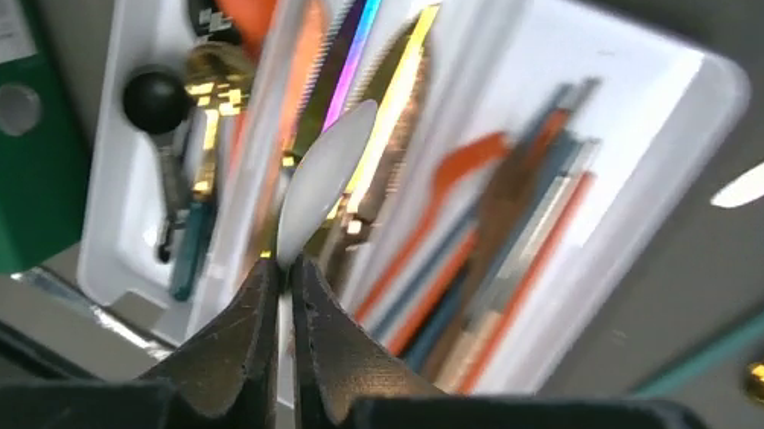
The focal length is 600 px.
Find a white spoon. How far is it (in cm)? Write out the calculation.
Position in the image: (321, 177)
Edges: (277, 251), (367, 101)
Size in pixels = sqrt((367 - 277)^2 + (251 - 101)^2) = 175 px
Physical size: about 4.4 cm
Depth = focal length * physical size / size in pixels = 600 * 4.4 / 175 = 15.1 cm
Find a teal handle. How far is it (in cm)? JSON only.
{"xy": [200, 222], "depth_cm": 35.8}
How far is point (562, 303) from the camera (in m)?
0.306
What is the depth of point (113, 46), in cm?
30.2
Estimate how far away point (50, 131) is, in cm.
35.9
